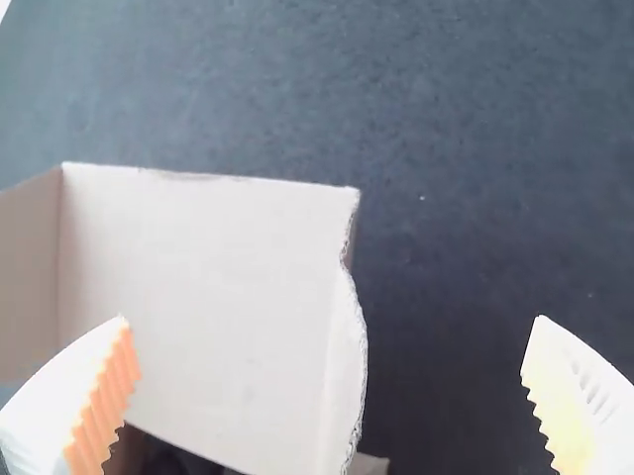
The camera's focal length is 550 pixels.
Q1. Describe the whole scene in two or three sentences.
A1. An open, pale cardboard box fills much of the left side of the view, resting on a dark bluish-grey surface. Two light-coloured, ridged gripper fingers reach in from the lower left and lower right. Something dark is partly visible inside the box at the bottom edge.

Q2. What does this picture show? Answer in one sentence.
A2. A close view from a gripper shows part of an open cardboard box on a dark surface.

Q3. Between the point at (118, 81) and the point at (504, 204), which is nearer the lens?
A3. point at (504, 204)

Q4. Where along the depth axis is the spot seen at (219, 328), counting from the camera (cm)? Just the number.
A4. 21.9

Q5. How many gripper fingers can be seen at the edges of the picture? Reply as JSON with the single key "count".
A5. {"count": 2}

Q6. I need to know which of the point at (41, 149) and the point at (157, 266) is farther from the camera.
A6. point at (41, 149)

